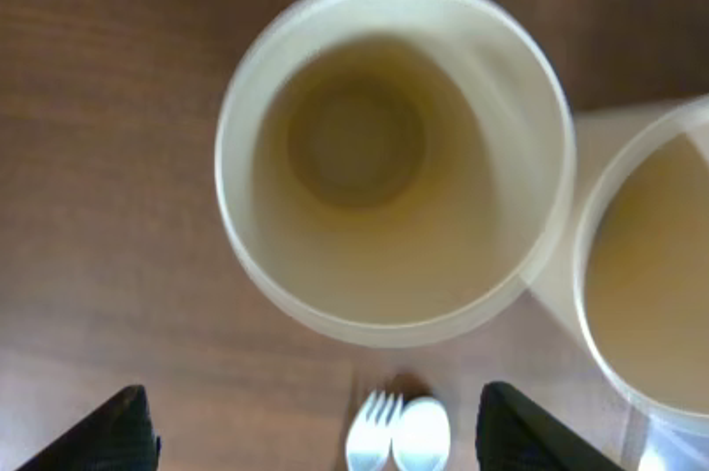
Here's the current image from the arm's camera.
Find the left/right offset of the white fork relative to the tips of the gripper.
Relative to the jaws, the side-to-side position of the white fork is 1.3 inches to the right.
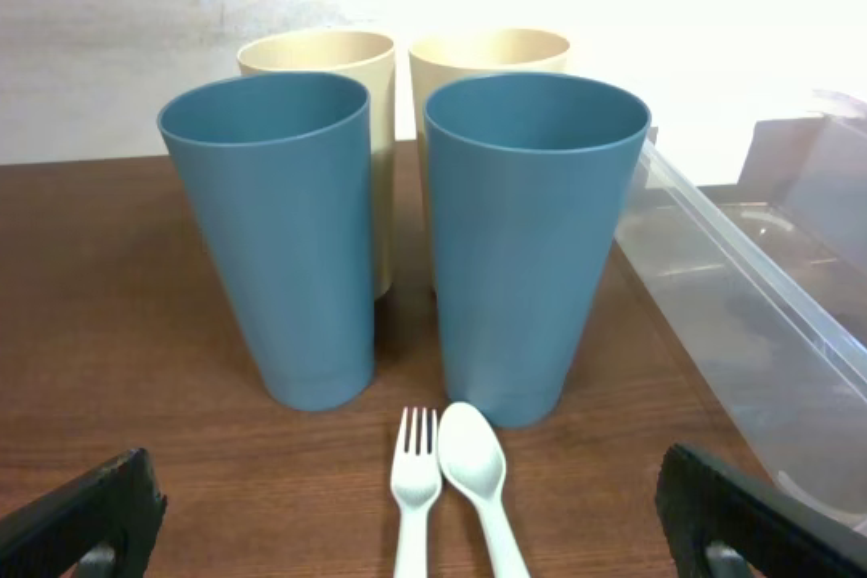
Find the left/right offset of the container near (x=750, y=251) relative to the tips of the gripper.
Relative to the jaws, the side-to-side position of the container is 6.0 inches to the right.
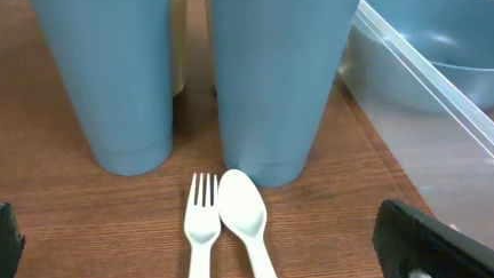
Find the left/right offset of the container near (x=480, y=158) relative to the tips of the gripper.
Relative to the jaws, the side-to-side position of the container near (x=480, y=158) is 6.2 inches to the right.
